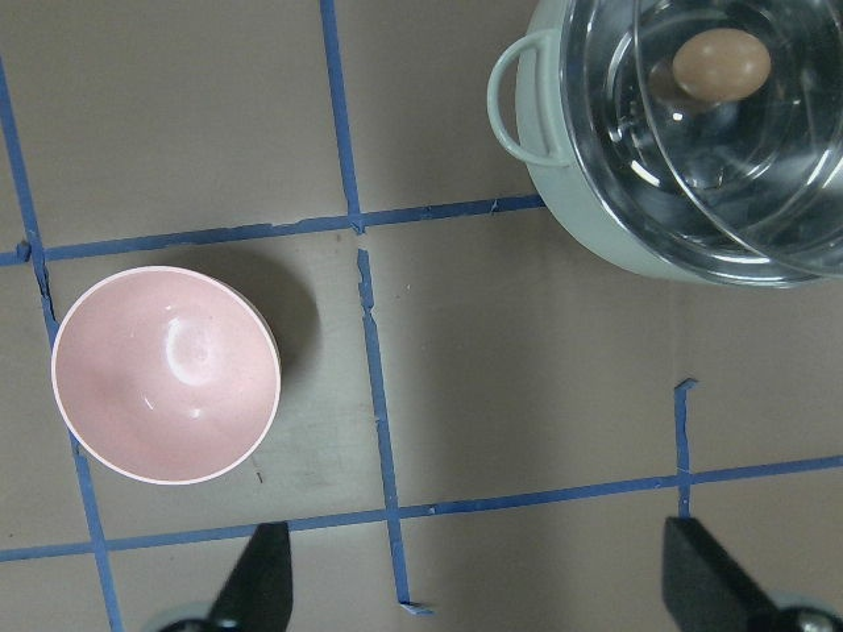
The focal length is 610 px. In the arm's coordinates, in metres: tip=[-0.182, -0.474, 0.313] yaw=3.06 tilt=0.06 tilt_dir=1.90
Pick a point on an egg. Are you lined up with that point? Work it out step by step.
Egg: at (721, 65)
Going straight down, the gripper lands at: (431, 327)
Offset right in the picture ~ 0.173 m
Offset up in the picture ~ 0.171 m
Picture right, in the arm's axes = (cos(yaw), sin(yaw)) = (cos(3.06), sin(3.06)) = (-0.997, 0.082)
Picture up, in the arm's axes = (-sin(yaw), cos(yaw)) = (-0.082, -0.997)
Move = offset right * picture right + offset up * picture up = 0.173 * (-0.997, 0.082) + 0.171 * (-0.082, -0.997) = (-0.187, -0.156) m
Goal = tip + move = (-0.182, -0.474) + (-0.187, -0.156) = (-0.369, -0.630) m
Length of the move = sqrt((-0.187)**2 + (-0.156)**2) = 0.244 m
Lined up (within 0.02 m)? 0.244 >= 0.02, so no
